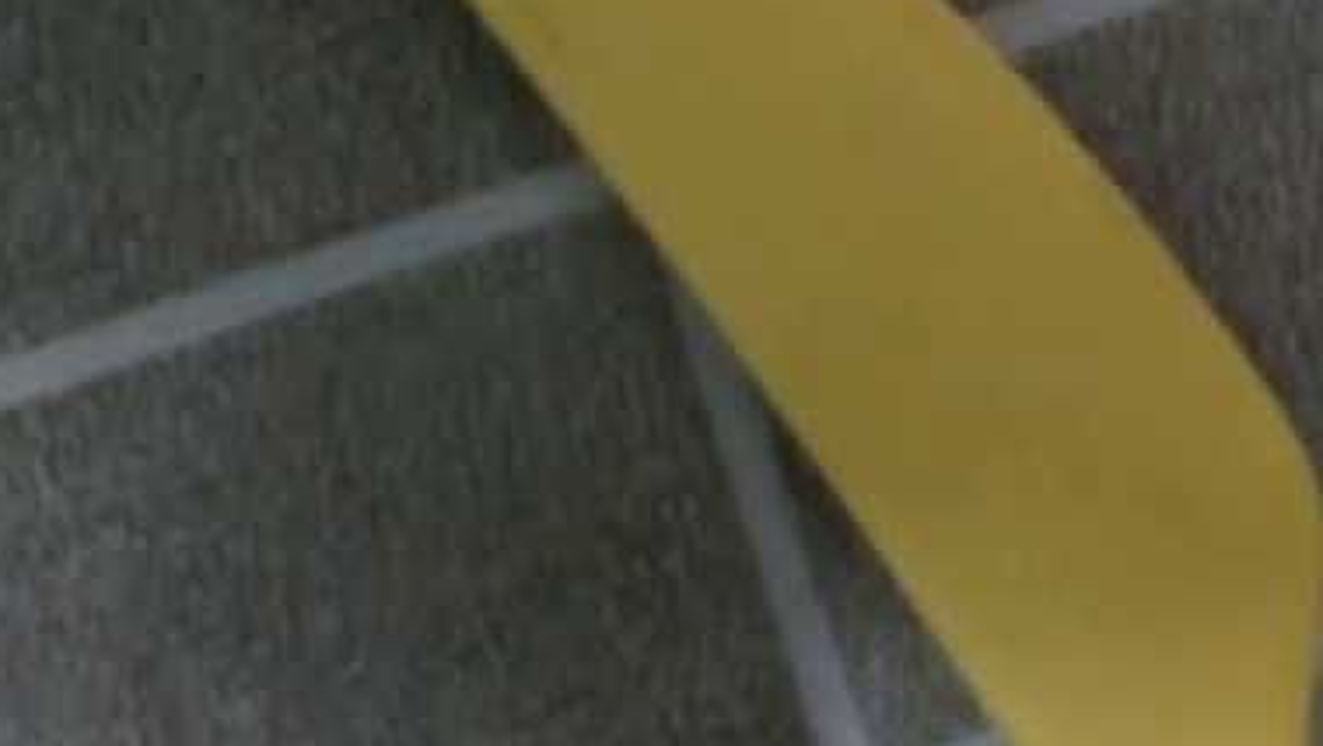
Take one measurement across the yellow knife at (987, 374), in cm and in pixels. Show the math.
Real size ≈ 2.3 cm
Endpoints: (831, 486), (1168, 247)
Size in pixels = √((1168 - 831)² + (486 - 247)²) = 413 px
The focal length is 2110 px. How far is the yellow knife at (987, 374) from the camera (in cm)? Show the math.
Distance from the camera = focal length × real size / size in pixels = 2110 × 2.3 / 413 = 11.8 cm
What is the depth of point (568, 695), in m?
0.13
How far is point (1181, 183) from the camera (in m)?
0.13
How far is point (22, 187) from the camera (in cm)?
12.0
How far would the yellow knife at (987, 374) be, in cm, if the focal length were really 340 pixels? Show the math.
Distance from the camera = focal length × real size / size in pixels = 340 × 2.3 / 413 = 1.9 cm
